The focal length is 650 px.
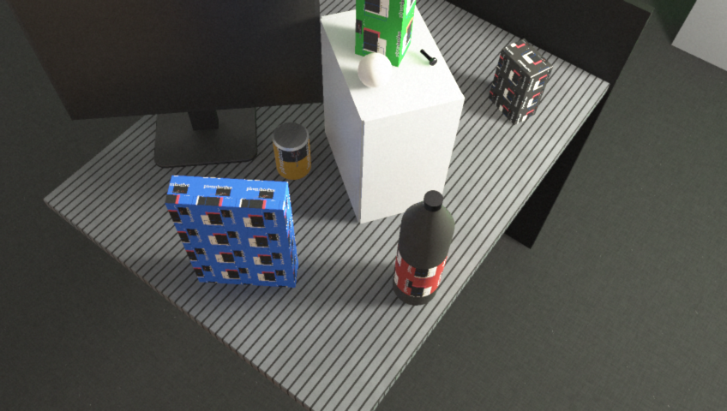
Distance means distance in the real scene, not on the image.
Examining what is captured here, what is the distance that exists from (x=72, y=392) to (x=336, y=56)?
1.42m

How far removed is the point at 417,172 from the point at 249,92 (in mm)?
390

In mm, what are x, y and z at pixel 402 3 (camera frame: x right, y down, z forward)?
(60, -311, 1008)

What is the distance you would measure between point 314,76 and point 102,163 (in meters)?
0.50

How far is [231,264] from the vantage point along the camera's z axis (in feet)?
3.89

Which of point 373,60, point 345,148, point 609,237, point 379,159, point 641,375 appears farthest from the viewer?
point 609,237

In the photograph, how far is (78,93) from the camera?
1.29 meters

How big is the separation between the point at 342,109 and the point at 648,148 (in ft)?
5.66

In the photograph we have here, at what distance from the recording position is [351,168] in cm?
126.3

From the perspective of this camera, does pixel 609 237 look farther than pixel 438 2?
Yes

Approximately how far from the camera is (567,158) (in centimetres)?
182.7

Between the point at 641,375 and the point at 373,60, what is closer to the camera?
the point at 373,60

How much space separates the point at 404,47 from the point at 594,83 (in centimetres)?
65.4

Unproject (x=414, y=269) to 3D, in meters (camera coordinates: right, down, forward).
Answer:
(0.087, 0.109, 1.120)

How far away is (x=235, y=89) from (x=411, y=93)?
419 millimetres

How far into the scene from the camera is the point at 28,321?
6.801 ft

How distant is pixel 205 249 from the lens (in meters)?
1.14

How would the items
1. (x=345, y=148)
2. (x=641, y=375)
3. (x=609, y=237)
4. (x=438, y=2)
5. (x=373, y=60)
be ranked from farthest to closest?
(x=609, y=237) → (x=641, y=375) → (x=438, y=2) → (x=345, y=148) → (x=373, y=60)

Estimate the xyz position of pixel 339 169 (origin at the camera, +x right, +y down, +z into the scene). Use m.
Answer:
(-0.052, -0.076, 1.406)

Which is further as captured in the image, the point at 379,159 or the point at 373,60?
the point at 379,159

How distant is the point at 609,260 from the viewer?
88.16 inches

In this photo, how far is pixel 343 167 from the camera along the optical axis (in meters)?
1.34

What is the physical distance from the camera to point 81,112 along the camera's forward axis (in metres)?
1.34
